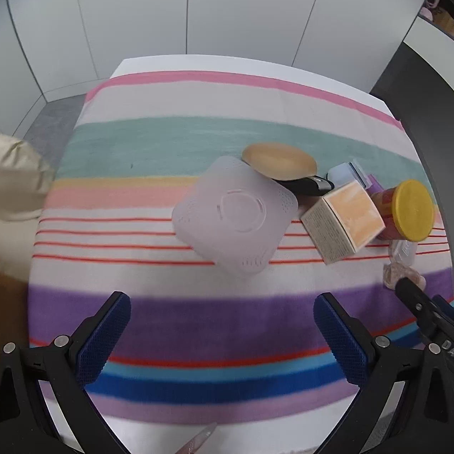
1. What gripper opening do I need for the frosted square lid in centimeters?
8.8
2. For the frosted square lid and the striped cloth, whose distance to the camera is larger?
frosted square lid
